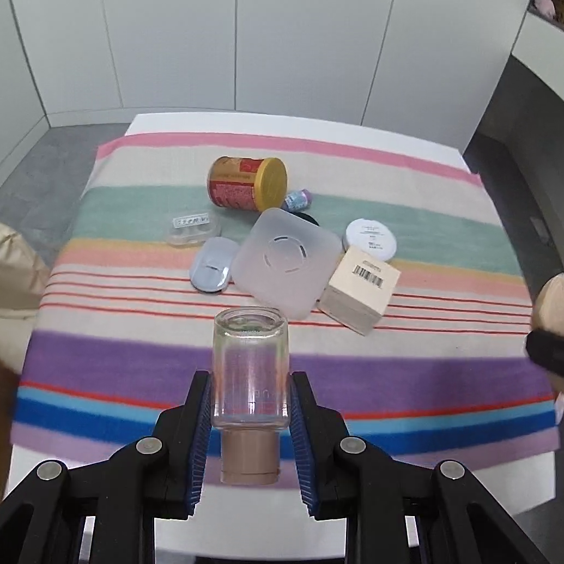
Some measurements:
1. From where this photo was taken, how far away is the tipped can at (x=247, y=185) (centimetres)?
29.4
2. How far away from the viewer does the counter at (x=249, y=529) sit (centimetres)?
20.5
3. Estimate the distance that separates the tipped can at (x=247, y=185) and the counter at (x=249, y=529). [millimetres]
289
